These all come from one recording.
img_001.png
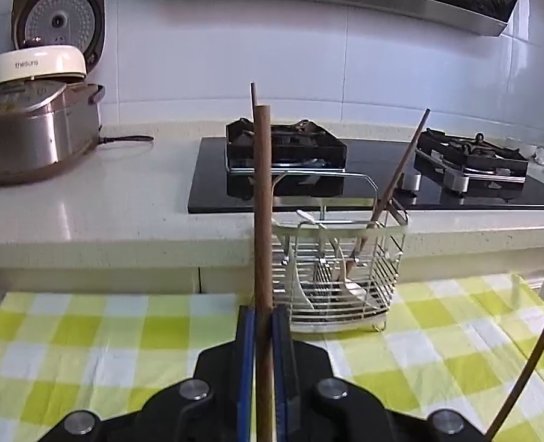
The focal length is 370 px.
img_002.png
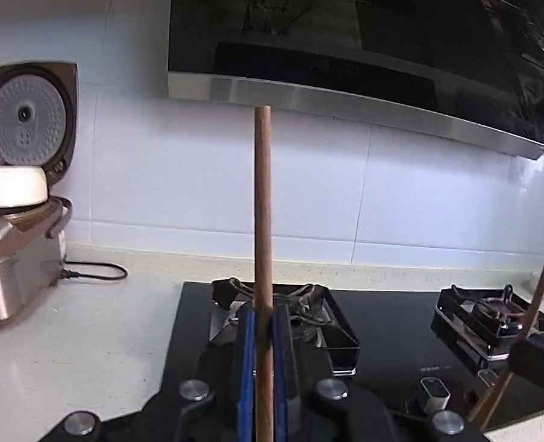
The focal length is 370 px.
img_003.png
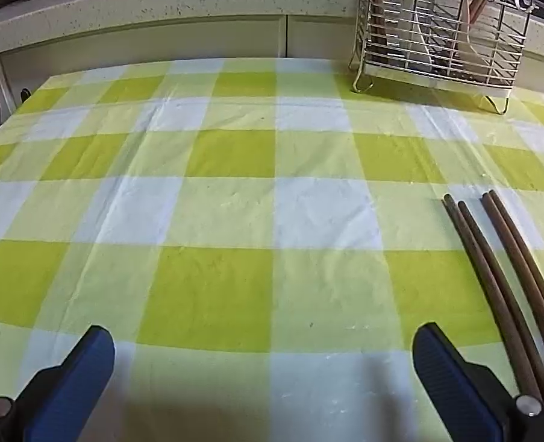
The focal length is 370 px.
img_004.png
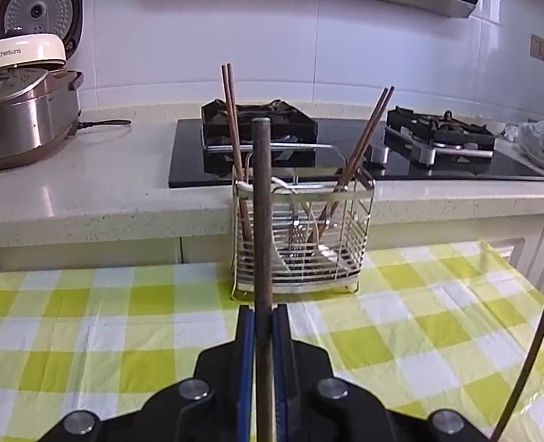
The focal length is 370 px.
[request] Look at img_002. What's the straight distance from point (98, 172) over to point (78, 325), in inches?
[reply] 14.1 inches
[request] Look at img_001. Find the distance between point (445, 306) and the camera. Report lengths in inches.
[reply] 18.6 inches
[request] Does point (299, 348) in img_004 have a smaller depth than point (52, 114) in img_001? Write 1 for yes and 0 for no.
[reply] 1
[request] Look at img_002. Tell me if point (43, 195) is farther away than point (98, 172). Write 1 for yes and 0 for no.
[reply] 0
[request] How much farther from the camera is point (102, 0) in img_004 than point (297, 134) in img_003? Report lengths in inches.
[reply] 20.2 inches
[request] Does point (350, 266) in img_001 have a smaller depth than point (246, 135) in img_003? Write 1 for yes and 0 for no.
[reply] 0
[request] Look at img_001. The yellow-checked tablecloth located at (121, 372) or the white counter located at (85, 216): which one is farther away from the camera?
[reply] the white counter
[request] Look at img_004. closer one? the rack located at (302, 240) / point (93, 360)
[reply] point (93, 360)
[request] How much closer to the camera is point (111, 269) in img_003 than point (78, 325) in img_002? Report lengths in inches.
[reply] 13.9 inches
